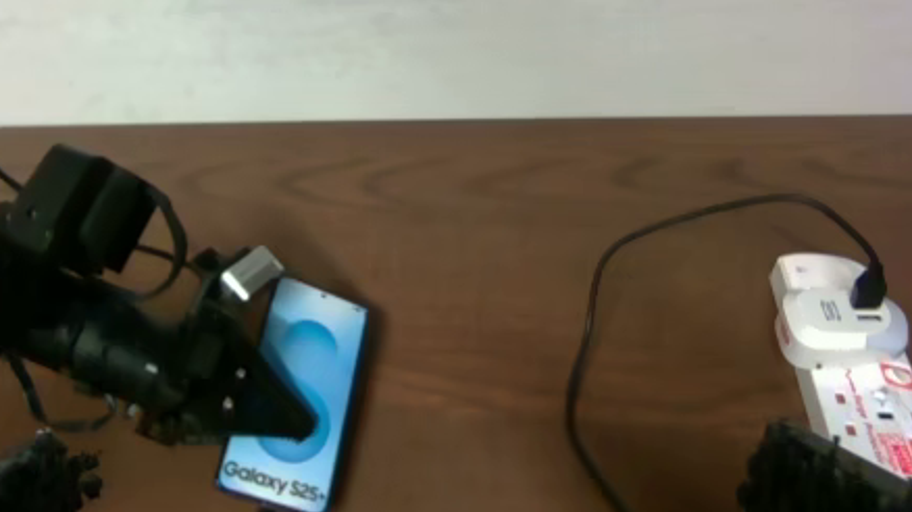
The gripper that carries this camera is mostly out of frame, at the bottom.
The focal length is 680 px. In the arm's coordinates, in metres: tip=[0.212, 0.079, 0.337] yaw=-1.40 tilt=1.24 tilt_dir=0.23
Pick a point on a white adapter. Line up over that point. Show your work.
White adapter: pixel (833, 334)
Where the gripper would land: below the image
Gap right in the image: about 0.232 m
Gap up in the image: about 0.227 m
Image right, in the arm's axes = (cos(yaw), sin(yaw)) = (cos(-1.40), sin(-1.40)) = (0.170, -0.985)
Image up, in the arm's axes = (-sin(yaw), cos(yaw)) = (0.985, 0.170)
Move = gap right * image right + gap up * image up = 0.232 * (0.170, -0.985) + 0.227 * (0.985, 0.170) = (0.263, -0.190) m
Goal = tip + move = (0.212, 0.079) + (0.263, -0.190) = (0.475, -0.111) m
Distance to move = sqrt(0.263^2 + (-0.190)^2) = 0.324 m
Lined up before the move (within 0.02 m)? 0.324 >= 0.02, so no
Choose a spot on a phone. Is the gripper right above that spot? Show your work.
Phone: pixel (280, 471)
Where the gripper would land: below the image
Gap right in the image: about -0.124 m
Gap up in the image: about 0.165 m
Image right, in the arm's axes = (cos(yaw), sin(yaw)) = (cos(-1.40), sin(-1.40)) = (0.170, -0.985)
Image up, in the arm's axes = (-sin(yaw), cos(yaw)) = (0.985, 0.170)
Move = gap right * image right + gap up * image up = -0.124 * (0.170, -0.985) + 0.165 * (0.985, 0.170) = (0.141, 0.150) m
Goal = tip + move = (0.212, 0.079) + (0.141, 0.150) = (0.353, 0.229) m
Distance to move = sqrt(0.141^2 + 0.150^2) = 0.206 m
Lined up (within 0.02 m)? 0.206 >= 0.02, so no
